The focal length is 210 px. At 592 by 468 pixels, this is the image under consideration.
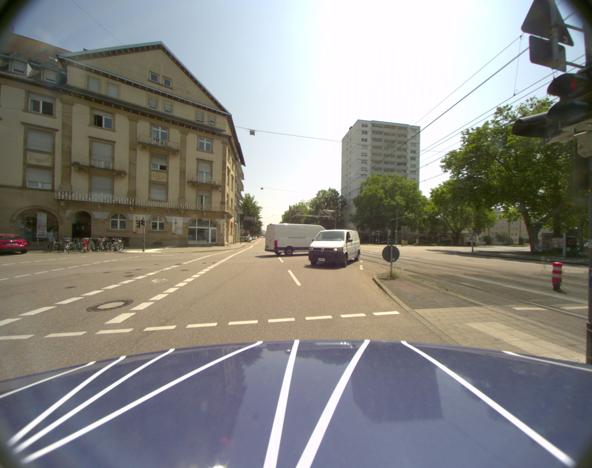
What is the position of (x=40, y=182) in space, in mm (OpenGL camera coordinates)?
(-24468, 5164, -19820)

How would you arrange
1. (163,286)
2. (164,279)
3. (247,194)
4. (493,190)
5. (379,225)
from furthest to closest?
(379,225) → (247,194) → (493,190) → (164,279) → (163,286)

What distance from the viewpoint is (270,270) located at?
10.2 metres

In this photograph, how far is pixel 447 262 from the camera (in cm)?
1494

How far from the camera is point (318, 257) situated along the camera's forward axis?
10717mm

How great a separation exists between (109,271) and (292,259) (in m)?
9.76

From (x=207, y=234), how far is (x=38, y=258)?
55.9 ft

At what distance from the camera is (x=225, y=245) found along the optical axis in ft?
95.6

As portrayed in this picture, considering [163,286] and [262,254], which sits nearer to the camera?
[163,286]

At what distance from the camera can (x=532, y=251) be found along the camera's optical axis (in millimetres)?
25937

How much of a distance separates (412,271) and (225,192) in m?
25.6

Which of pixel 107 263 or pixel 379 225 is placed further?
pixel 379 225

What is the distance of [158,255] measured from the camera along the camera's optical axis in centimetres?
1742

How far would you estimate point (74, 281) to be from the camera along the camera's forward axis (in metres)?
7.71

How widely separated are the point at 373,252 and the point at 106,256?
25.3m

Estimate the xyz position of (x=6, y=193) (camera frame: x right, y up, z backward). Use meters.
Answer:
(-25.91, 3.79, -18.55)

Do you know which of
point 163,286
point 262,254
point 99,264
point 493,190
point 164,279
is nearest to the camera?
point 163,286

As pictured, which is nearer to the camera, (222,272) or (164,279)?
(164,279)

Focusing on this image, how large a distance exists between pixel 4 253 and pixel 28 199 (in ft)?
25.3

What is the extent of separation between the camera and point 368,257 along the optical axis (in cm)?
1743

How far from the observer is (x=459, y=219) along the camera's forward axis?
63.3 metres

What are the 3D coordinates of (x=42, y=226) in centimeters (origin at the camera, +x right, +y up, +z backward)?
(-2450, 92, -1999)

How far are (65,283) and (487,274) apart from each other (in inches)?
688
